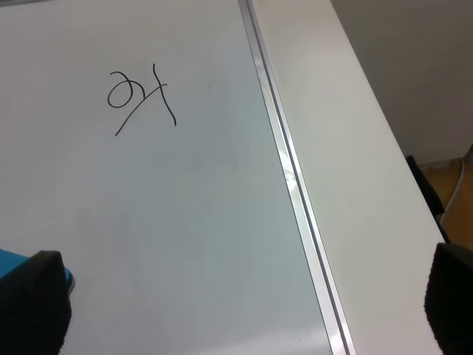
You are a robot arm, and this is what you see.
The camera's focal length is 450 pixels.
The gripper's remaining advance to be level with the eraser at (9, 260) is 10.1 inches.
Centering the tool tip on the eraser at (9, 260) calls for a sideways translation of 7.9 inches left.
